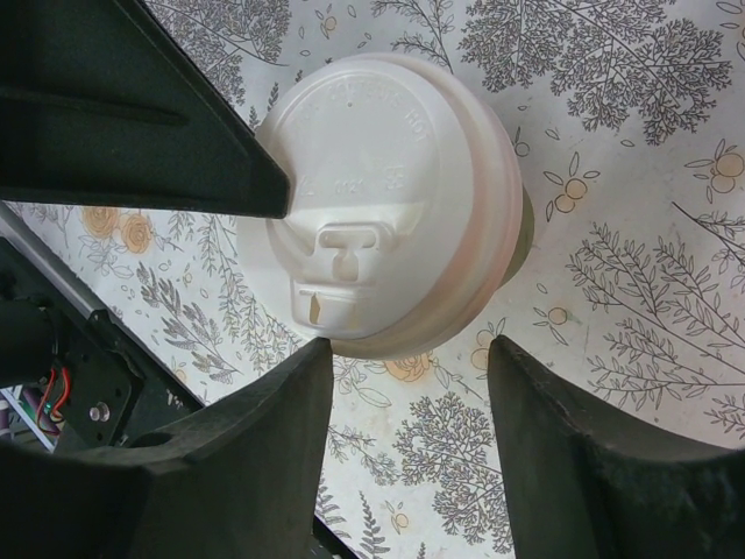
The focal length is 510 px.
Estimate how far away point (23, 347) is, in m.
0.344
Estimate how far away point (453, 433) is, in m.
0.259
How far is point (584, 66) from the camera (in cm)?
22.5
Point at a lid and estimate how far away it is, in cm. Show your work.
Location: (343, 262)
Edges: (327, 337), (389, 63)
Apparent size = √((389 − 327)² + (337 − 63)²) = 281 px
True size ≈ 7.5 cm
Depth = focal length × true size / apparent size = 510 × 7.5 / 281 = 13.6 cm
